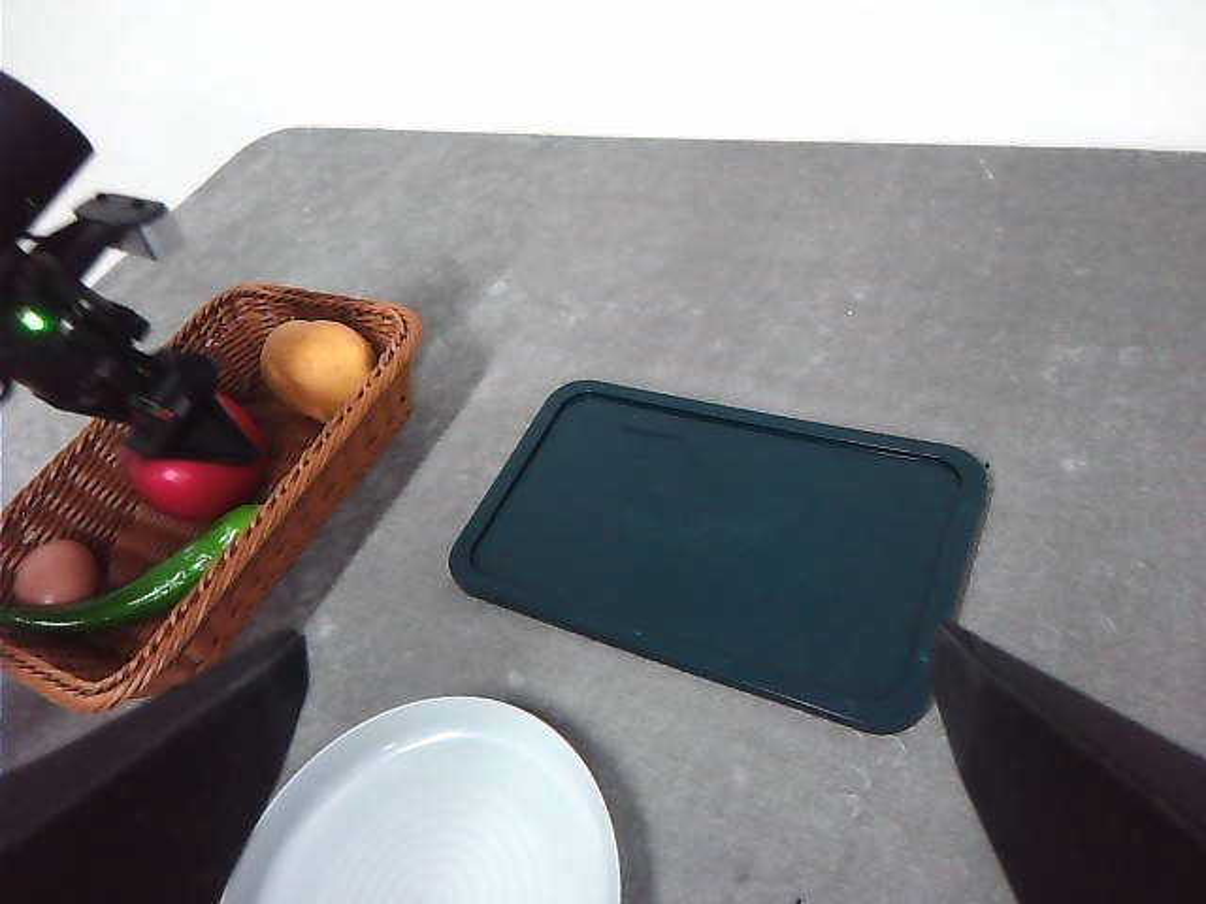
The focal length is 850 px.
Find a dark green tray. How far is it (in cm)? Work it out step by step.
Pixel: (777, 556)
Opposite edges: (511, 456), (957, 604)
Apparent size = √((957 - 511)² + (604 - 456)²) = 470 px
True size ≈ 26.9 cm
Depth = focal length × true size / apparent size = 850 × 26.9 / 470 = 48.6 cm
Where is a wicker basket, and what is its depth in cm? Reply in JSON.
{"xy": [81, 500], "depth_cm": 55.9}
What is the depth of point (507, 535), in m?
0.50
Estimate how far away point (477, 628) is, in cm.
46.7
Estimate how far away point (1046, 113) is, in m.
0.59
